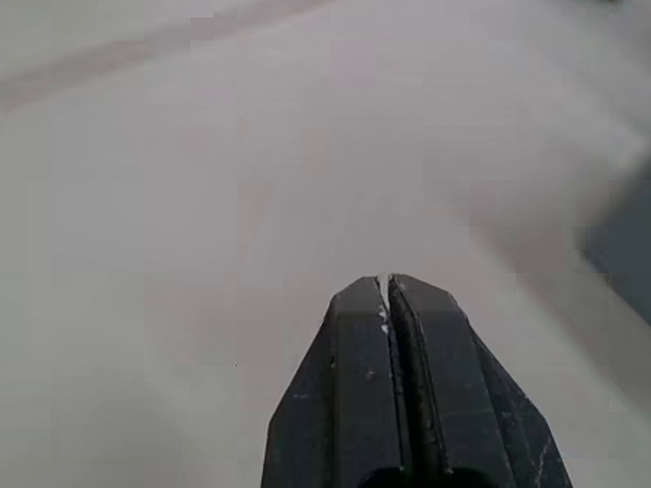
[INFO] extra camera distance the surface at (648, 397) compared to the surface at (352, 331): 3.5 inches.
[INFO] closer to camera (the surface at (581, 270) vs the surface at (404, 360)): The surface at (404, 360).
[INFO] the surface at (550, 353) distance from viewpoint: 6.5 inches.
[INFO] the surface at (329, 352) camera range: 2.9 inches.
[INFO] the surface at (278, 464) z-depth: 2.4 inches.
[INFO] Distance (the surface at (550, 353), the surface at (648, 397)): 1.2 inches.
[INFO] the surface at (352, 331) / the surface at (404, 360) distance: 0.3 inches.
